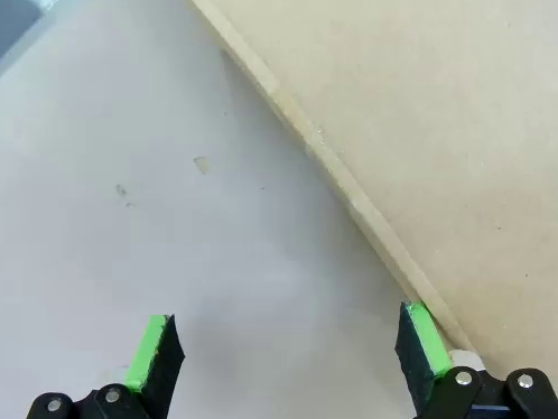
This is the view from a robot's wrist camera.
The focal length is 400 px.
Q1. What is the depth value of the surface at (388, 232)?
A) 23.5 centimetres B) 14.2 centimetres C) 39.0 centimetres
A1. B)

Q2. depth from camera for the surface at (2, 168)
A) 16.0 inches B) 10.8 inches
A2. B)

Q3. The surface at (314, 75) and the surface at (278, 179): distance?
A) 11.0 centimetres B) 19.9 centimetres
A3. A)

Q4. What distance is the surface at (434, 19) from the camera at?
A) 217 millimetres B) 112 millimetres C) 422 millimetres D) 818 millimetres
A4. B)

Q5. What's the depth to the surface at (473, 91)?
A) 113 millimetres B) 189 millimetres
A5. A)

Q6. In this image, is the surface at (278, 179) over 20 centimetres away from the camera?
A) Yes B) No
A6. A)

